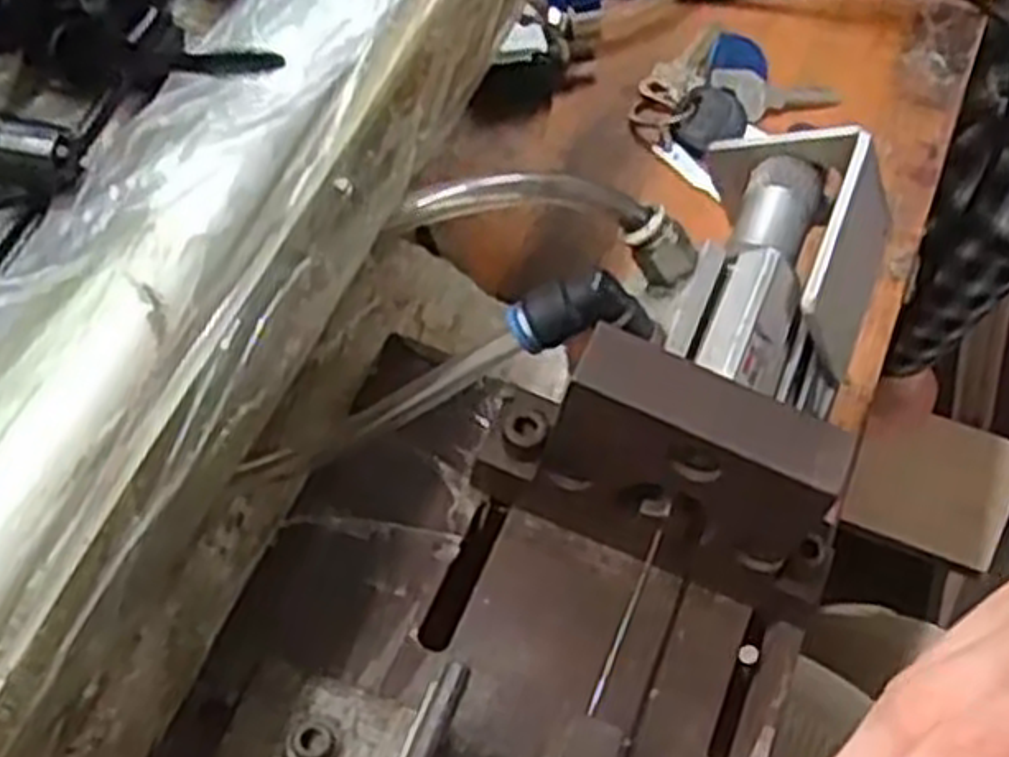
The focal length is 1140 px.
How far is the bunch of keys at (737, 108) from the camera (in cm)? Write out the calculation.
Opposite edges: (628, 118), (836, 99)
Actual span ~ 8.8 cm
Apparent span = sqrt((836 - 628)**2 + (118 - 99)**2) = 209 px
Distance from the camera = focal length * actual span / apparent span = 1140 * 8.8 / 209 = 48.0 cm
